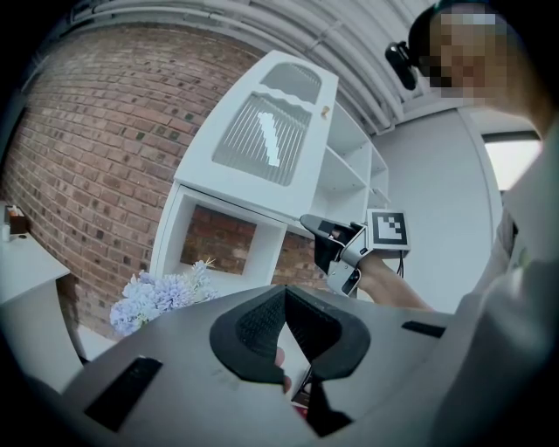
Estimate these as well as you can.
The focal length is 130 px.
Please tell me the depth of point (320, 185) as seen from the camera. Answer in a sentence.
The depth of point (320, 185) is 72.9 cm.
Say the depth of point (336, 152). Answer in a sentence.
The depth of point (336, 152) is 80.4 cm.
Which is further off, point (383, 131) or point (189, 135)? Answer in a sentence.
Of the pair point (383, 131) and point (189, 135), the one farther out is point (383, 131).
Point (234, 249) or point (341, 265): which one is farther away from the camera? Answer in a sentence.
Between point (234, 249) and point (341, 265), the more distant from the lens is point (234, 249).
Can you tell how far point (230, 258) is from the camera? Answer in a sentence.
The depth at point (230, 258) is 57.3 cm.
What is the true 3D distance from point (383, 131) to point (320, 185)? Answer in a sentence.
The Euclidean distance from point (383, 131) to point (320, 185) measures 113.2 cm.
